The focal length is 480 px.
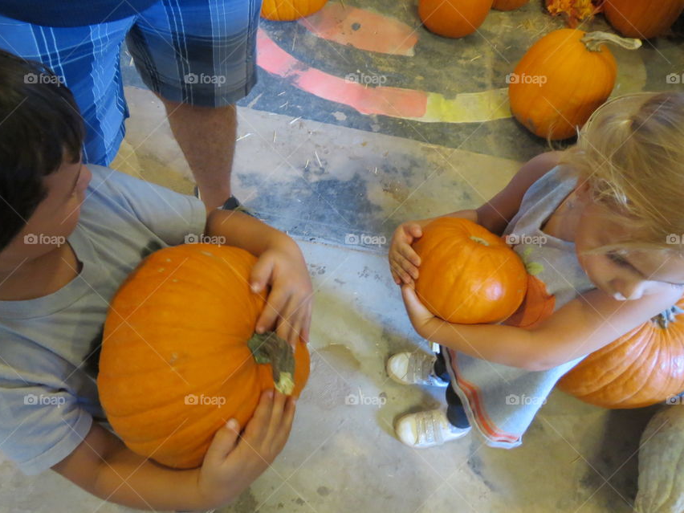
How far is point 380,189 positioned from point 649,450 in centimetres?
135

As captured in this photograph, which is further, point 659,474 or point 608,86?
point 608,86

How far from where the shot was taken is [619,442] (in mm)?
1684

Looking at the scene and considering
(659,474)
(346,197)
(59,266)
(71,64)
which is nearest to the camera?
(59,266)

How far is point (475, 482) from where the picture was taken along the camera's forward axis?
1.60 m

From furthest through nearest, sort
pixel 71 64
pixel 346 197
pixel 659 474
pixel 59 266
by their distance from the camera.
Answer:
pixel 346 197, pixel 659 474, pixel 71 64, pixel 59 266

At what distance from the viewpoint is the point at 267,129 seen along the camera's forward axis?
7.07 ft

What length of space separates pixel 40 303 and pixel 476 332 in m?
0.92

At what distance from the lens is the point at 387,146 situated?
218 cm

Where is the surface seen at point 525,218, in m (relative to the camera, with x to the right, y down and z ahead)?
(0.48, -0.10, 1.25)

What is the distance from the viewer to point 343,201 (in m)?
2.03

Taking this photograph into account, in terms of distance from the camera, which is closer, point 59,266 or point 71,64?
point 59,266

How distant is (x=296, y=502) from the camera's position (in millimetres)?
1522

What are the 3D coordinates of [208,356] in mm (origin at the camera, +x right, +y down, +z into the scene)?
(-240, 179, 871)

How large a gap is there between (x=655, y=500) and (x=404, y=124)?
67.5 inches

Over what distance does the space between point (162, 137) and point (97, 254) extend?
1298 mm

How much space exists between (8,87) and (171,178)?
1.40m

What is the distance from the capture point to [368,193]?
2.06m

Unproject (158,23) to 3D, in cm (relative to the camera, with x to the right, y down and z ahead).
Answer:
(-44, -55, 115)

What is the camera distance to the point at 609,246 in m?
0.93

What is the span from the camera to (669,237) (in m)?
0.85

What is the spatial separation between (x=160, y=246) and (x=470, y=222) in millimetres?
771

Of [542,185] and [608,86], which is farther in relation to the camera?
[608,86]
